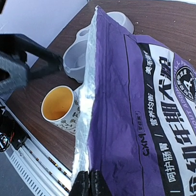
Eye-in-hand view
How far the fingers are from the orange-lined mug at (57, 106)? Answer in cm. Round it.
32cm

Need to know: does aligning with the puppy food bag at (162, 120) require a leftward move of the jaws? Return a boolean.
false

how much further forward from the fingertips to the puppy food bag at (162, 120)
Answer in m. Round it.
0.06m

